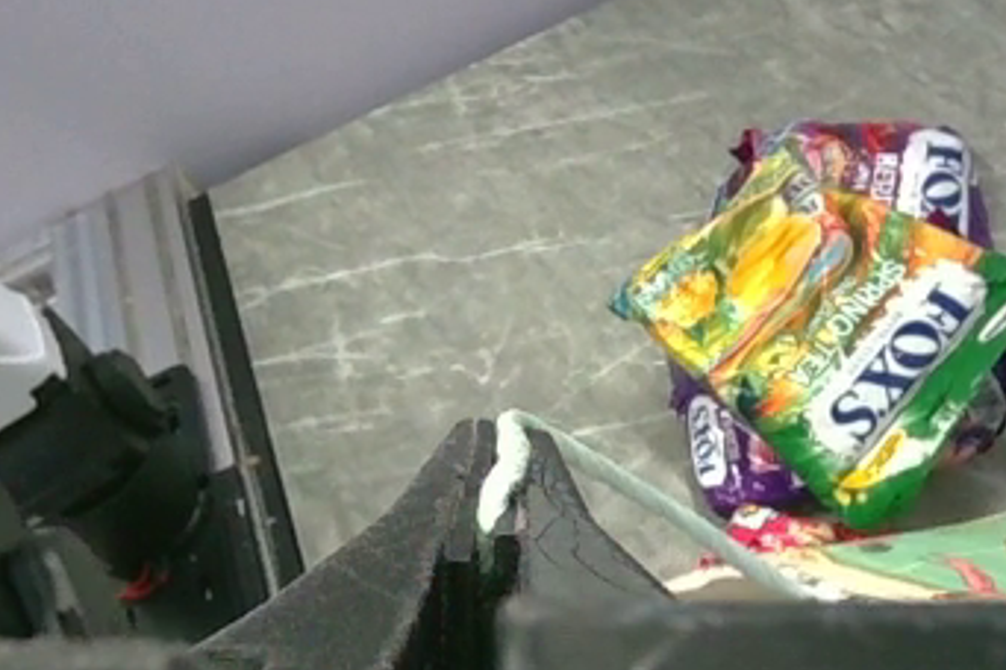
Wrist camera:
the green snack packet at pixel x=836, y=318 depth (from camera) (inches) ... 19
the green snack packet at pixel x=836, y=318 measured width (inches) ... 5
